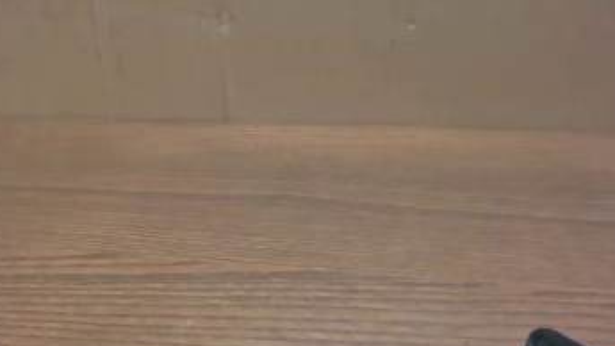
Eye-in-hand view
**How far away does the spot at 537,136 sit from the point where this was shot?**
The depth is 60.6 centimetres.

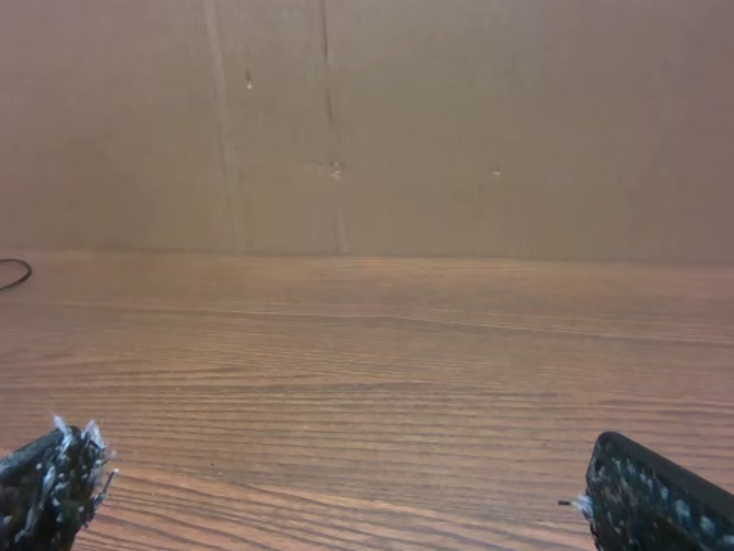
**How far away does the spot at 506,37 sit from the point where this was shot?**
The depth is 52.0 centimetres.

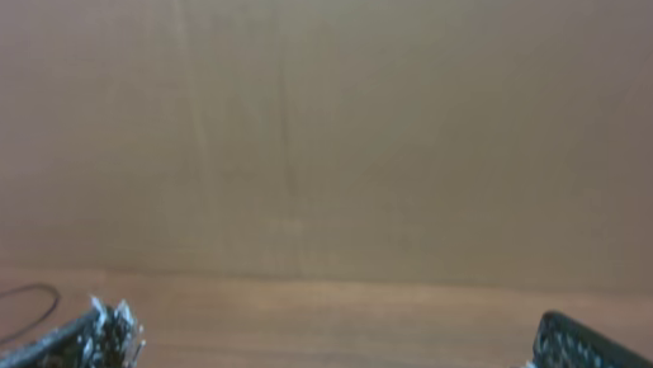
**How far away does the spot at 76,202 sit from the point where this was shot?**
The depth is 73.8 centimetres.

